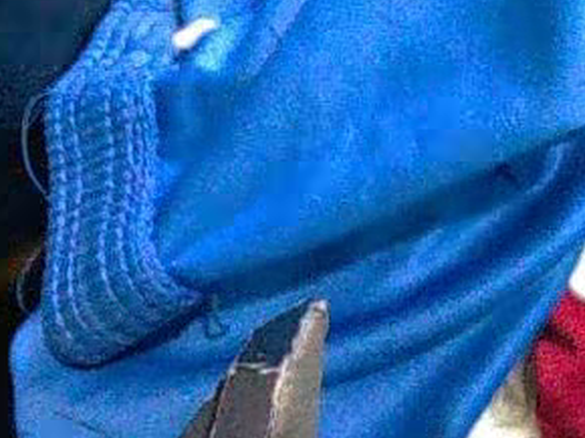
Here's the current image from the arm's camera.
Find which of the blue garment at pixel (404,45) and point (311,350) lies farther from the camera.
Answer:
the blue garment at pixel (404,45)
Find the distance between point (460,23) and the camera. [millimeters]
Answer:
around 159mm
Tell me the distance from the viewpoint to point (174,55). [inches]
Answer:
around 8.0in
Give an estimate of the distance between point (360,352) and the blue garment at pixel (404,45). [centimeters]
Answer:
around 6.4cm
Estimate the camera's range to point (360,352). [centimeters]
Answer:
around 17.2cm
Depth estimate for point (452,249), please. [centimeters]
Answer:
around 17.0cm
